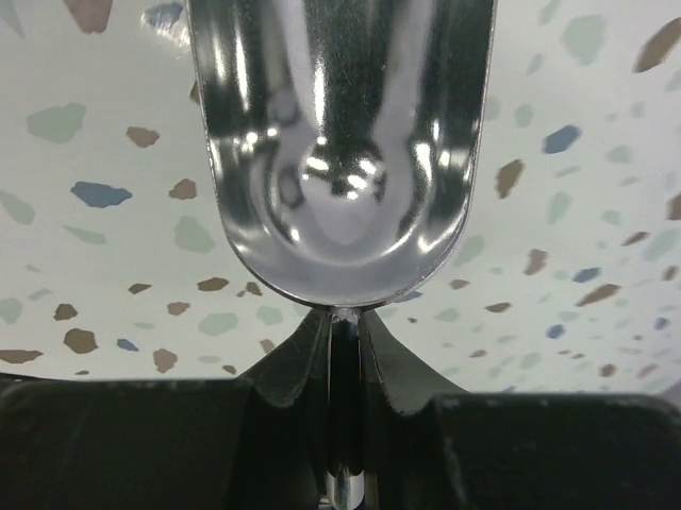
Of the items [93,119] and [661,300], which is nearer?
[93,119]

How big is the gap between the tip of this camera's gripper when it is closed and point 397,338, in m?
0.11

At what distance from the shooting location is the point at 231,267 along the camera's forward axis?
191 millimetres

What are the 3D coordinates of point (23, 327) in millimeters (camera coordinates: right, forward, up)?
(-151, 192, -31)

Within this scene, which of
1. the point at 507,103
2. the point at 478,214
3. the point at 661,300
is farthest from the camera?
the point at 661,300

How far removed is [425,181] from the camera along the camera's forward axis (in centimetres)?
10.7

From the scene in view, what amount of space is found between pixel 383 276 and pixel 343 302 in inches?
0.49

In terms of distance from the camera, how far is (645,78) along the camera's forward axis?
16.5 centimetres

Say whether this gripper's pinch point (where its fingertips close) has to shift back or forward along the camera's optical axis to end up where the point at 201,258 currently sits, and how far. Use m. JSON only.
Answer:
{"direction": "forward", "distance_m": 0.035}

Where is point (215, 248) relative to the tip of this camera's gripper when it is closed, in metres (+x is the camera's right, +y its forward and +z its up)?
(-0.057, 0.033, 0.024)

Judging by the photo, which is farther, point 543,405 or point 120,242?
point 120,242

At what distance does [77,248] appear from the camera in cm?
17.0

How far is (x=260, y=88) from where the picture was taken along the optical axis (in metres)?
0.10

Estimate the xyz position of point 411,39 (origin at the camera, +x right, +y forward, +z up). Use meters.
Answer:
(0.013, 0.088, 0.047)

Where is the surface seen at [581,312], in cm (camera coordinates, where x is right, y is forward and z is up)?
(14.9, 26.7, -3.3)

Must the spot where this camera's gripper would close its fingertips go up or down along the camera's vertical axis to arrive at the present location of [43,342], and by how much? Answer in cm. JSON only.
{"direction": "down", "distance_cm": 2.1}

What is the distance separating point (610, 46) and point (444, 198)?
10.6 centimetres

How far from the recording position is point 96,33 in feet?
0.40

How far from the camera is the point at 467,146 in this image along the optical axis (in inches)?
4.07

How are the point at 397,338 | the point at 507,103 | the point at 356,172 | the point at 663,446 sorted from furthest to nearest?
the point at 397,338, the point at 507,103, the point at 356,172, the point at 663,446

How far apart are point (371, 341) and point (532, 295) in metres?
0.18

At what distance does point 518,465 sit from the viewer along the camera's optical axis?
3.0cm

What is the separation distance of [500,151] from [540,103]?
0.02 metres

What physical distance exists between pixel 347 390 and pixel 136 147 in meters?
0.11

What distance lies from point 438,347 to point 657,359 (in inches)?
7.94

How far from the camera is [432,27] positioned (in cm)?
8.7

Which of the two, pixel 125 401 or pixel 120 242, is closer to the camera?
pixel 125 401
